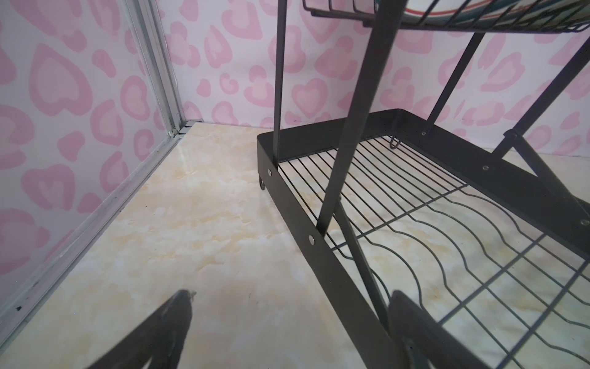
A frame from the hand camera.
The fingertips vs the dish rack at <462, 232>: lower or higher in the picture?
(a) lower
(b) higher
a
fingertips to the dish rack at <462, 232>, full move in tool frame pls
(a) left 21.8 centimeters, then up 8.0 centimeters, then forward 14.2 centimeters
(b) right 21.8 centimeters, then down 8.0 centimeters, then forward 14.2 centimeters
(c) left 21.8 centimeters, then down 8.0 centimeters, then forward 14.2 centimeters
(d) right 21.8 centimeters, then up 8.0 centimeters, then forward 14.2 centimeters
b
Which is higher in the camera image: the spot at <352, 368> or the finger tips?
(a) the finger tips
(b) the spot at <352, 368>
a
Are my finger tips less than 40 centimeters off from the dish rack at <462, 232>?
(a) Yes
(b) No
a
